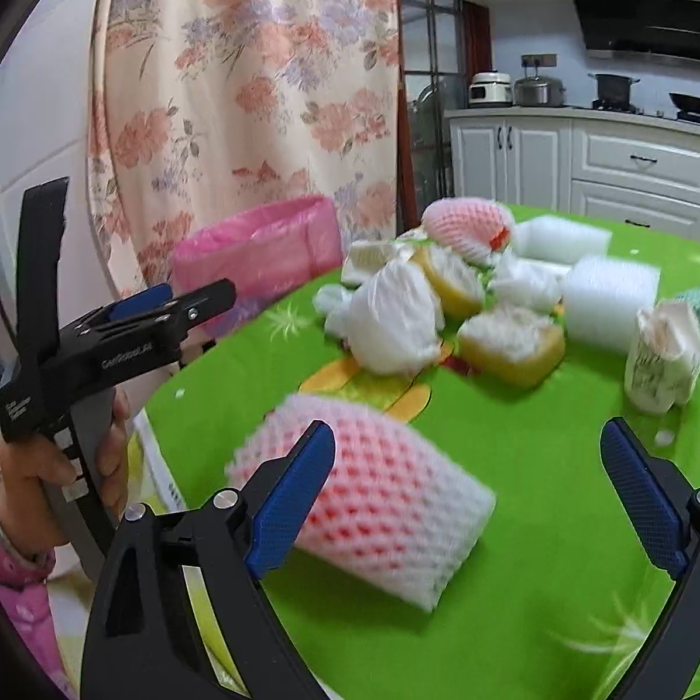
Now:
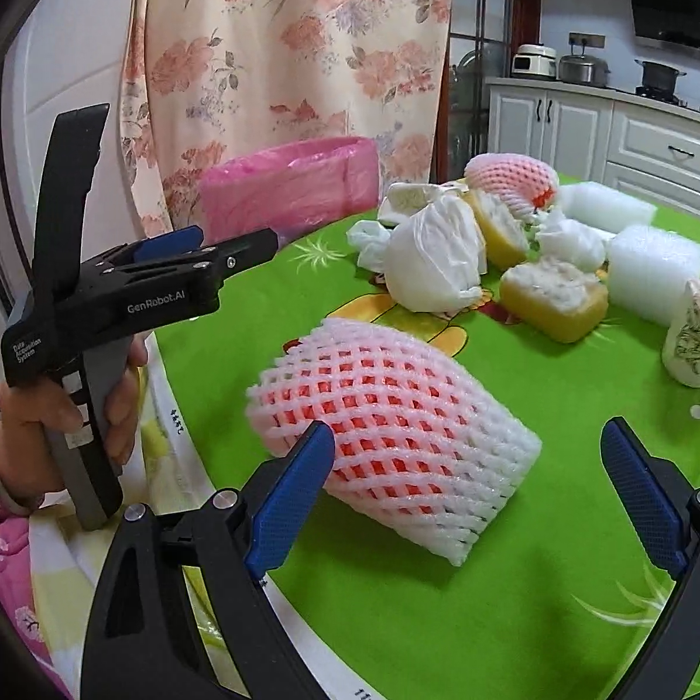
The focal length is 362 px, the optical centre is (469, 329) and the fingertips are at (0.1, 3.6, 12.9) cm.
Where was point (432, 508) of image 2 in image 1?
[398, 563]
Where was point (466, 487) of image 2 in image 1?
[426, 544]
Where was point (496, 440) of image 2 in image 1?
[450, 499]
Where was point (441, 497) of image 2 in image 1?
[405, 553]
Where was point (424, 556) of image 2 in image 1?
[398, 605]
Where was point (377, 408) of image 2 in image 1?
[338, 480]
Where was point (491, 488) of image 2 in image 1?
[450, 543]
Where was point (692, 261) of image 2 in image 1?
[645, 288]
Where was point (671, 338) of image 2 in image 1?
[629, 369]
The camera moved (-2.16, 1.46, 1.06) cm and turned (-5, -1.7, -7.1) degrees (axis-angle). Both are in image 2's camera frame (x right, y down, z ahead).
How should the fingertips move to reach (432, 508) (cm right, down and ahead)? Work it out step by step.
In image 1: (398, 563)
Lens distortion: too large to triangulate
Depth by eye: about 11.6 cm
Right of the camera: about -1.3 cm
Down from the camera: about 6.3 cm
Offset = (right, down, depth) - fingertips = (-1.3, 6.3, 11.6) - (0.1, 3.6, 12.9) = (-1.4, 2.7, -1.3) cm
Would the fingertips close on that exact spot? no
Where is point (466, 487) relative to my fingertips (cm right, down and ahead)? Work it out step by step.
In image 1: (426, 544)
Lens distortion: too large to triangulate
Depth by eye: about 12.2 cm
Right of the camera: about -0.1 cm
Down from the camera: about 5.7 cm
Offset = (right, down, depth) - fingertips = (-0.1, 5.7, 12.2) - (0.1, 3.6, 12.9) = (-0.2, 2.1, -0.7) cm
Would the fingertips close on that exact spot? no
